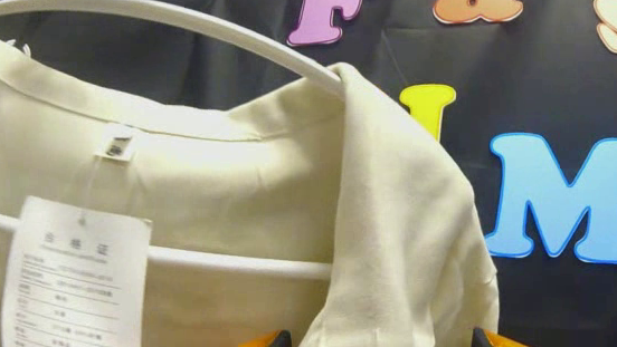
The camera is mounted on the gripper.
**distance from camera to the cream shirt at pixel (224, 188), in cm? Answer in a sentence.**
The range from the camera to the cream shirt at pixel (224, 188) is 14 centimeters.

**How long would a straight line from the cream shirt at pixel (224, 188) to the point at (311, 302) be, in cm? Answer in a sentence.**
The actual distance between the cream shirt at pixel (224, 188) and the point at (311, 302) is close to 6 centimeters.

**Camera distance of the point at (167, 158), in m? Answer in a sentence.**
In camera coordinates, the point at (167, 158) has a depth of 0.15 meters.

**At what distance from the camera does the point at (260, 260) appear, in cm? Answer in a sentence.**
The distance between the lens and the point at (260, 260) is 13 centimeters.

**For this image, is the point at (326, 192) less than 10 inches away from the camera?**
Yes.

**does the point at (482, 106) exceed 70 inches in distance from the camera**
No.

